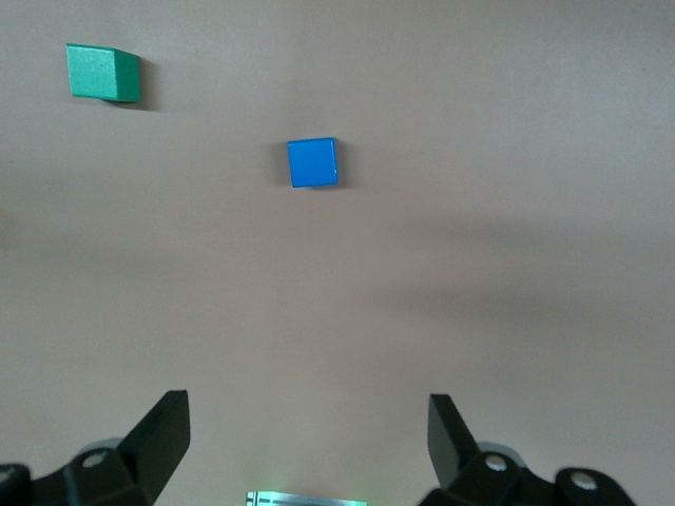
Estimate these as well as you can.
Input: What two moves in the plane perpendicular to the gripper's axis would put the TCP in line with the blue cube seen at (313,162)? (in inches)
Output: 1 in left; 5 in up
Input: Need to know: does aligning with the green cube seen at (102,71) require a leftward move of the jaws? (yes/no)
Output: yes
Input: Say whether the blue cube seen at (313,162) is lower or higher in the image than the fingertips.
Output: higher
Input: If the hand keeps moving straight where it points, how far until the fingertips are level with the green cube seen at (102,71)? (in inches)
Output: roughly 11 in
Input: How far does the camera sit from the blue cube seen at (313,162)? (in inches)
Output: roughly 17 in
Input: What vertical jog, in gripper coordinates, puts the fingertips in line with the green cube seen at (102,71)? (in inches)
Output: 8 in up
